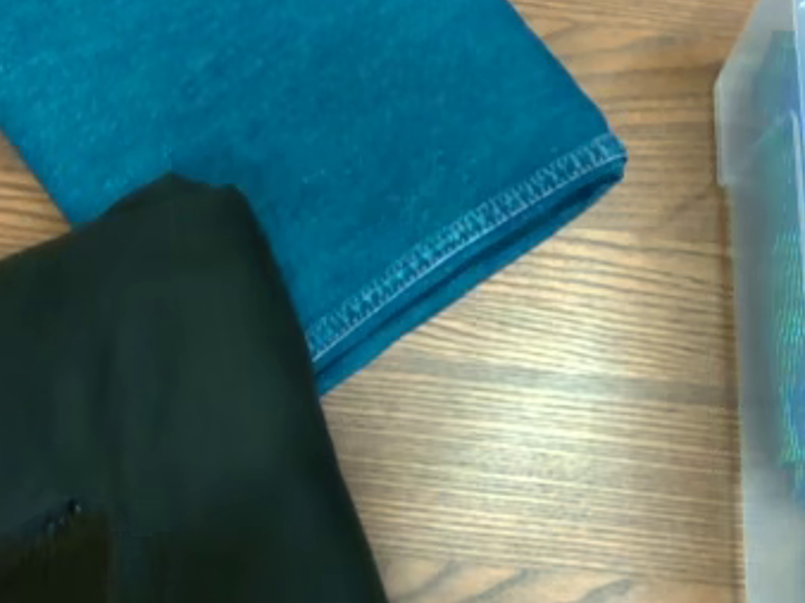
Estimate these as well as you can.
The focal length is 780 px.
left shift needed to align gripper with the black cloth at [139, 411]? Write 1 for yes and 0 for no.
1

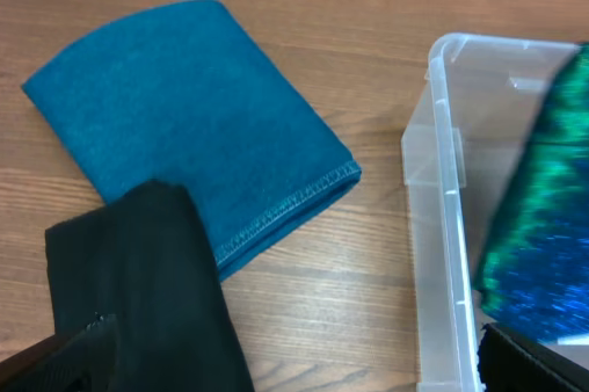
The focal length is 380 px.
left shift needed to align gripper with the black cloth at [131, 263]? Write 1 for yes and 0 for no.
1

